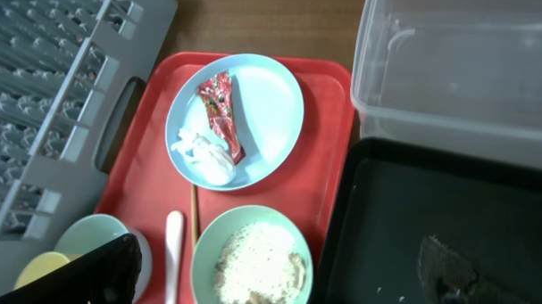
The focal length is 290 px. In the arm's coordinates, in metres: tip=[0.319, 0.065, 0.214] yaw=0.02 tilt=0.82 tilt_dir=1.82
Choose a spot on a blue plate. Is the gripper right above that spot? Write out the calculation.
Blue plate: pixel (267, 94)
Spot straight below the gripper: (327, 251)
Offset right in the image ≈ -0.069 m
Offset up in the image ≈ 0.191 m
Image right, in the arm's axes = (cos(yaw), sin(yaw)) = (cos(0.02), sin(0.02)) = (1.000, 0.020)
Image up, in the arm's axes = (-sin(yaw), cos(yaw)) = (-0.020, 1.000)
Move = offset right × image right + offset up × image up = -0.069 × (1.000, 0.020) + 0.191 × (-0.020, 1.000) = (-0.073, 0.190) m
New position = tip + move = (0.319, 0.065) + (-0.073, 0.190) = (0.246, 0.255) m
Distance to move = √((-0.073)² + 0.190²) = 0.204 m
Lined up (within 0.02 m)? 0.204 ≥ 0.02, so no
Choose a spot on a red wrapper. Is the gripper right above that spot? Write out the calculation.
Red wrapper: pixel (215, 89)
Spot straight below the gripper: (327, 251)
Offset right in the image ≈ -0.142 m
Offset up in the image ≈ 0.205 m
Image right, in the arm's axes = (cos(yaw), sin(yaw)) = (cos(0.02), sin(0.02)) = (1.000, 0.020)
Image up, in the arm's axes = (-sin(yaw), cos(yaw)) = (-0.020, 1.000)
Move = offset right × image right + offset up × image up = -0.142 × (1.000, 0.020) + 0.205 × (-0.020, 1.000) = (-0.146, 0.202) m
New position = tip + move = (0.319, 0.065) + (-0.146, 0.202) = (0.173, 0.267) m
Distance to move = √((-0.146)² + 0.202²) = 0.249 m
Lined up (within 0.02 m)? 0.249 ≥ 0.02, so no
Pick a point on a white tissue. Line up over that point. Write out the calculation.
White tissue: pixel (212, 157)
Spot straight below the gripper: (327, 251)
Offset right in the image ≈ -0.135 m
Offset up in the image ≈ 0.107 m
Image right, in the arm's axes = (cos(yaw), sin(yaw)) = (cos(0.02), sin(0.02)) = (1.000, 0.020)
Image up, in the arm's axes = (-sin(yaw), cos(yaw)) = (-0.020, 1.000)
Move = offset right × image right + offset up × image up = -0.135 × (1.000, 0.020) + 0.107 × (-0.020, 1.000) = (-0.137, 0.104) m
New position = tip + move = (0.319, 0.065) + (-0.137, 0.104) = (0.182, 0.169) m
Distance to move = √((-0.137)² + 0.104²) = 0.172 m
Lined up before the move (within 0.02 m)? 0.172 ≥ 0.02, so no
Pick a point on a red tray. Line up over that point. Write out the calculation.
Red tray: pixel (145, 193)
Spot straight below the gripper: (327, 251)
Offset right in the image ≈ -0.236 m
Offset up in the image ≈ 0.071 m
Image right, in the arm's axes = (cos(yaw), sin(yaw)) = (cos(0.02), sin(0.02)) = (1.000, 0.020)
Image up, in the arm's axes = (-sin(yaw), cos(yaw)) = (-0.020, 1.000)
Move = offset right × image right + offset up × image up = -0.236 × (1.000, 0.020) + 0.071 × (-0.020, 1.000) = (-0.237, 0.066) m
New position = tip + move = (0.319, 0.065) + (-0.237, 0.066) = (0.082, 0.131) m
Distance to move = √((-0.237)² + 0.066²) = 0.246 m
Lined up before the move (within 0.02 m)? 0.246 ≥ 0.02, so no
